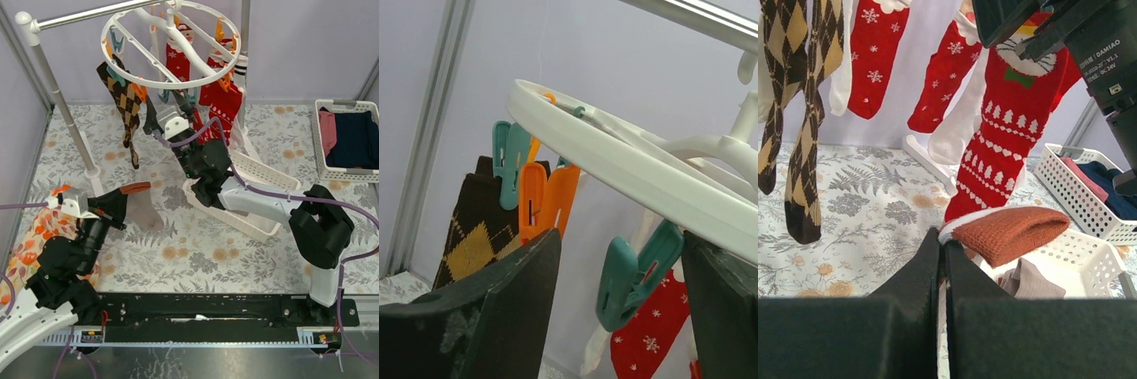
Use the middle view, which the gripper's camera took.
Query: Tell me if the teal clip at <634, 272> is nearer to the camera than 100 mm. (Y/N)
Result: N
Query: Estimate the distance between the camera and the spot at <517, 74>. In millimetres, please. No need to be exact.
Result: 605 mm
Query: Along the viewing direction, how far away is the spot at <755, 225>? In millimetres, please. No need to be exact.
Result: 101 mm
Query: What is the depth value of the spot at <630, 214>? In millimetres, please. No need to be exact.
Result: 549 mm
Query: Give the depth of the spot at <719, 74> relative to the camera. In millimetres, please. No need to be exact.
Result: 473 mm
